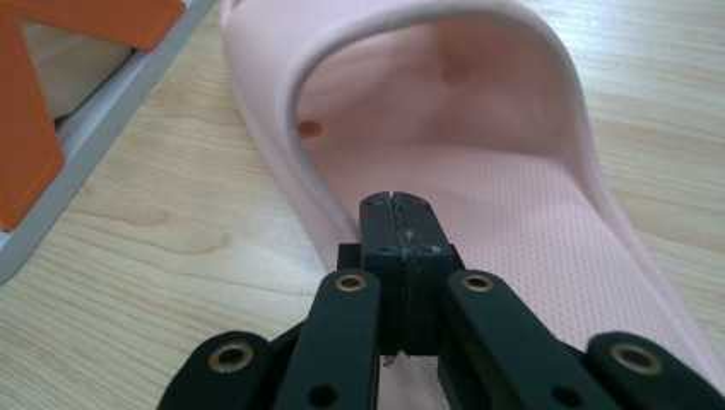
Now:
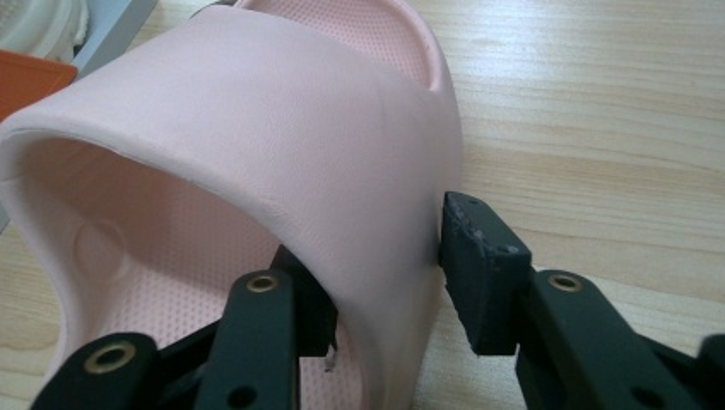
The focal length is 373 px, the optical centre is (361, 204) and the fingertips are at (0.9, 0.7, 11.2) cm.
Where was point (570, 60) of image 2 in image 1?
[631, 36]
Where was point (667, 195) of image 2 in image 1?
[702, 163]
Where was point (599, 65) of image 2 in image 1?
[659, 43]
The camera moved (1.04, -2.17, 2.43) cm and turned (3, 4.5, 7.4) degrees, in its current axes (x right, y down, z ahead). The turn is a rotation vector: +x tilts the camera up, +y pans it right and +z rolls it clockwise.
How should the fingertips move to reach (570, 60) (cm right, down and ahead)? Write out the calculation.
In image 1: (631, 36)
Lens distortion: small
Without the rotation = (631, 36) rotated by (-3, -4.5, -7.4) degrees = (563, 37)
Parallax in y = 37 - 60 = -23 px
Pixels from centre = 37 - 204 = -167 px
Depth = (focal length * move down - pixels from centre * move ahead) / parallax = (373 * (-2.17) - (-167) * 2.43) / (-23) = (-809.41 - (-405.81)) / (-23) = -403.6 / (-23) = 17.5 cm
Right of the camera = (x - centre x) * depth / focal length = (570 - 361) * 17.5 / 373 = 9.8 cm
Down from the camera = (y - centre y) * depth / focal length = (60 - 204) * 17.5 / 373 = -6.8 cm
From the fingertips = (right, down, depth) - fingertips = (9.8, -6.8, 17.5) - (0.9, 0.7, 11.2) = (8.9, -7.5, 6.3) cm
Between the fingers? no
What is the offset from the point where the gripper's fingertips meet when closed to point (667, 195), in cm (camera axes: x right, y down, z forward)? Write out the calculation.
In image 1: (702, 163)
Lens distortion: small
Without the rotation = (702, 163) rotated by (-3, -4.5, -7.4) degrees = (644, 146)
Parallax in y = 146 - 195 = -49 px
Pixels from centre = 146 - 204 = -58 px
Depth = (focal length * move down - pixels from centre * move ahead) / parallax = (373 * (-2.17) - (-58) * 2.43) / (-49) = (-809.41 - (-140.94)) / (-49) = -668.47 / (-49) = 13.6 cm
Right of the camera = (x - centre x) * depth / focal length = (667 - 361) * 13.6 / 373 = 11.2 cm
Down from the camera = (y - centre y) * depth / focal length = (195 - 204) * 13.6 / 373 = -0.3 cm
From the fingertips = (right, down, depth) - fingertips = (11.2, -0.3, 13.6) - (0.9, 0.7, 11.2) = (10.3, -1.0, 2.4) cm
Between the fingers? no
